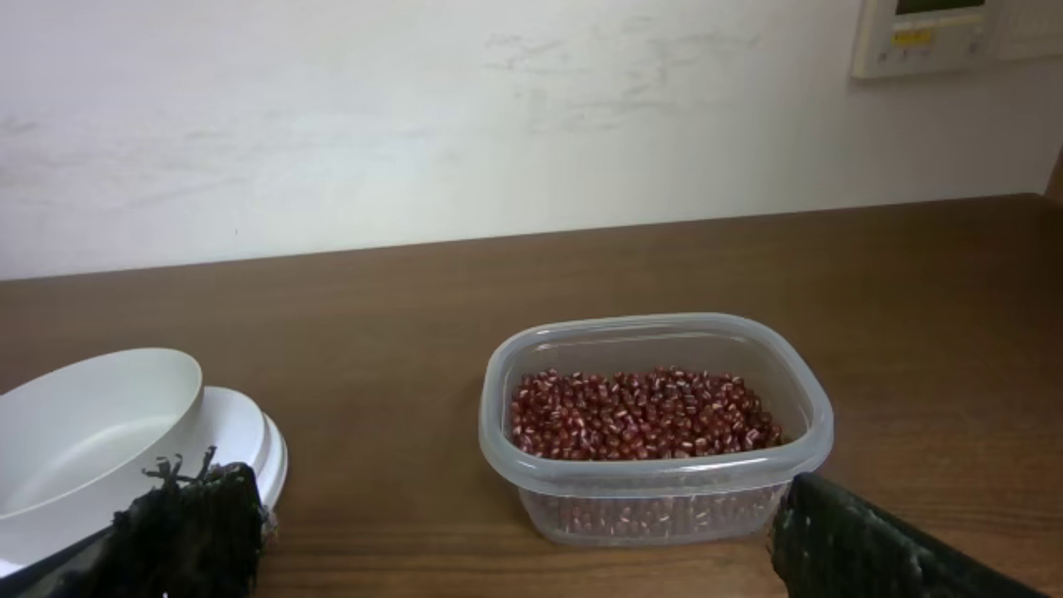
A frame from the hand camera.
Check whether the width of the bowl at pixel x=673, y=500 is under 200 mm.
yes
